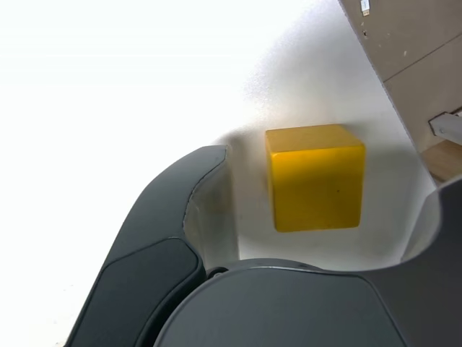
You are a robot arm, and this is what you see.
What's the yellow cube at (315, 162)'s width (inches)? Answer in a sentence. The yellow cube at (315, 162) is approximately 1.6 inches in width.
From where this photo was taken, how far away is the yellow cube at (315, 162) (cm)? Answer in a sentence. From the viewpoint of this photo, the yellow cube at (315, 162) is 12.0 centimetres away.
